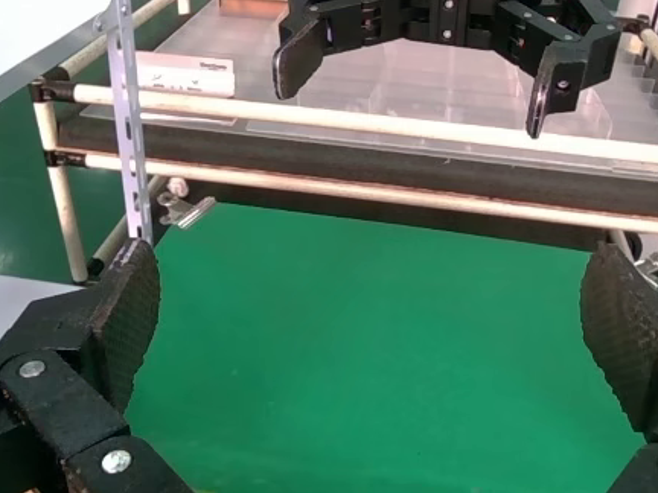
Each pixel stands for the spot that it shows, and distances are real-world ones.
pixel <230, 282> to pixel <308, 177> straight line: 32.5 centimetres.
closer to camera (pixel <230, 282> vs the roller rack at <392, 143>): Pixel <230, 282>.
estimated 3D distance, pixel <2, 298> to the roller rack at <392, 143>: 58.9 centimetres.
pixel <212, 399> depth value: 59.3 centimetres.
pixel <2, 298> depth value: 86.1 centimetres.
